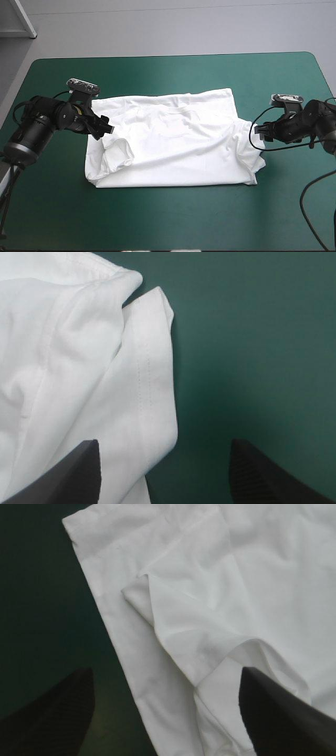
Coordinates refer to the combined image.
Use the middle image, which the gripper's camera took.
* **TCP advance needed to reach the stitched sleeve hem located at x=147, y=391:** 6 centimeters.
